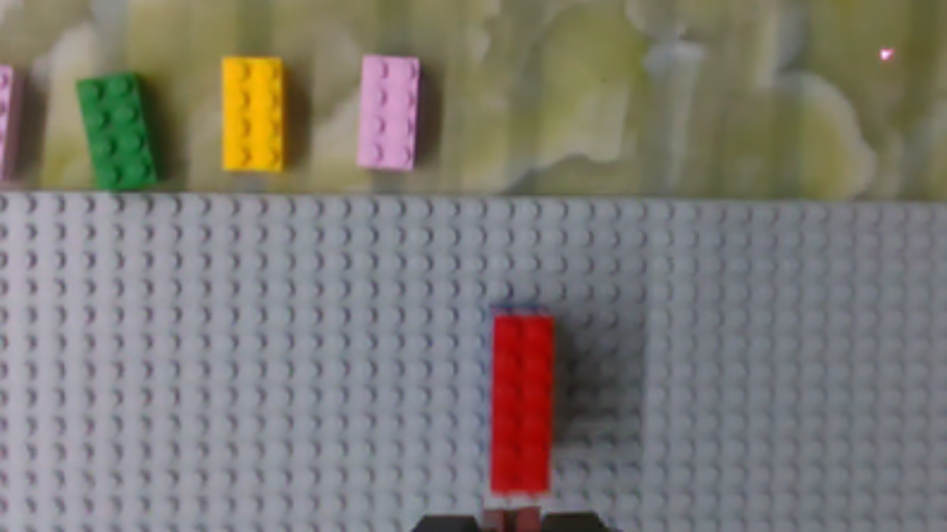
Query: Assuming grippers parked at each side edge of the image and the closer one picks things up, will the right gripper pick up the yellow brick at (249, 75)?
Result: No
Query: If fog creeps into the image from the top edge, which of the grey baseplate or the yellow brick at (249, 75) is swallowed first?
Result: The yellow brick
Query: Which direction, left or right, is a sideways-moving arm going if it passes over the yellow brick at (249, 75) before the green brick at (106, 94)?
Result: Left
